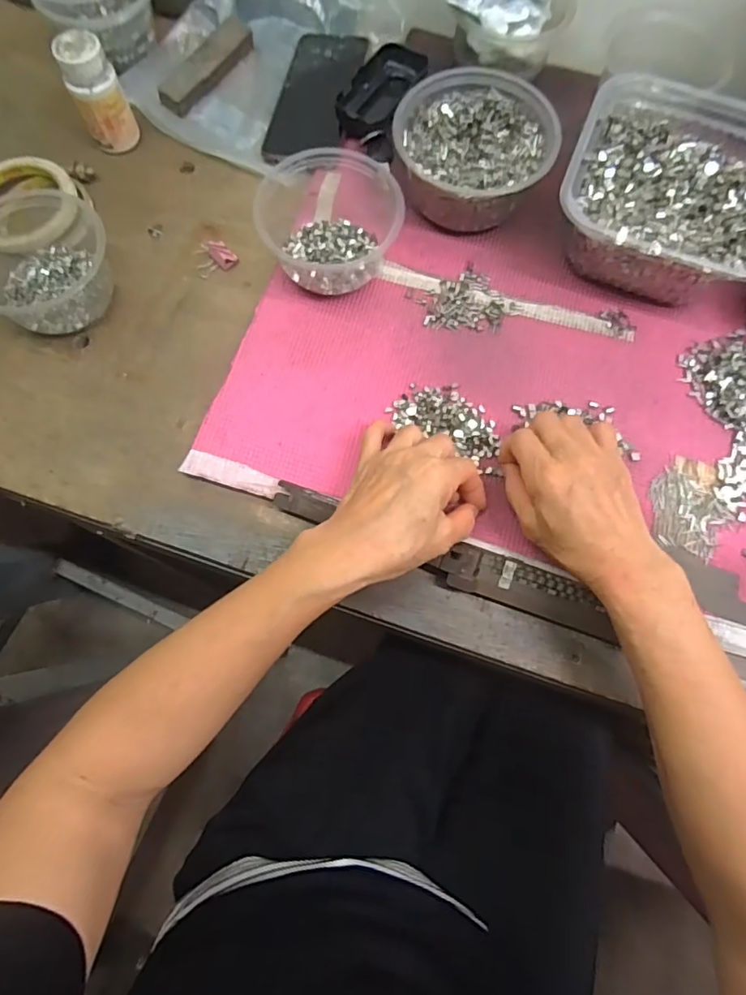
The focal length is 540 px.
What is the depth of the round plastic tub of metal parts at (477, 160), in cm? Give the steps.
Opposite edges: (393, 144), (561, 144)
Physical size ≈ 14.8 cm
Apparent size = 561 - 393 = 168 px
Depth = focal length * physical size / apparent size = 540 * 14.8 / 168 = 47.6 cm
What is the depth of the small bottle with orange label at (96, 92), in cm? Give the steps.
Opposite edges: (66, 29), (126, 152)
Physical size ≈ 12.5 cm
Apparent size = sqrt((126 - 66)^2 + (152 - 29)^2) = 137 px
Depth = focal length * physical size / apparent size = 540 * 12.5 / 137 = 49.3 cm
